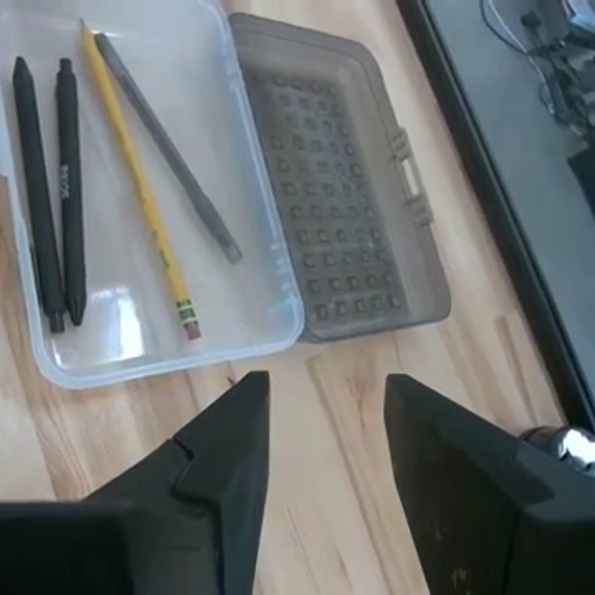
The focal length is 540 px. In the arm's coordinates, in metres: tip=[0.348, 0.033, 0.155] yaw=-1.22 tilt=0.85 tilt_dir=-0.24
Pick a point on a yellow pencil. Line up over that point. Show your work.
Yellow pencil: pixel (141, 182)
Where the gripper would land: (101, 437)
Offset right in the picture ~ 0.005 m
Offset up in the picture ~ 0.133 m
Picture right, in the arm's axes = (cos(yaw), sin(yaw)) = (cos(-1.22), sin(-1.22)) = (0.344, -0.939)
Picture up, in the arm's axes = (-sin(yaw), cos(yaw)) = (0.939, 0.344)
Move = offset right * picture right + offset up * picture up = 0.005 * (0.344, -0.939) + 0.133 * (0.939, 0.344) = (0.127, 0.041) m
Goal = tip + move = (0.348, 0.033) + (0.127, 0.041) = (0.475, 0.074) m
Distance to move = sqrt(0.127**2 + 0.041**2) = 0.133 m
Already lined up (within 0.02 m)? 0.133 >= 0.02, so no
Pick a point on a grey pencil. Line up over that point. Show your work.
Grey pencil: pixel (169, 149)
Where the gripper would land: (101, 437)
Offset right in the picture ~ 0.020 m
Offset up in the picture ~ 0.159 m
Picture right, in the arm's axes = (cos(yaw), sin(yaw)) = (cos(-1.22), sin(-1.22)) = (0.344, -0.939)
Picture up, in the arm's axes = (-sin(yaw), cos(yaw)) = (0.939, 0.344)
Move = offset right * picture right + offset up * picture up = 0.020 * (0.344, -0.939) + 0.159 * (0.939, 0.344) = (0.156, 0.036) m
Goal = tip + move = (0.348, 0.033) + (0.156, 0.036) = (0.504, 0.069) m
Distance to move = sqrt(0.156**2 + 0.036**2) = 0.160 m
Already lined up (within 0.02 m)? 0.160 >= 0.02, so no
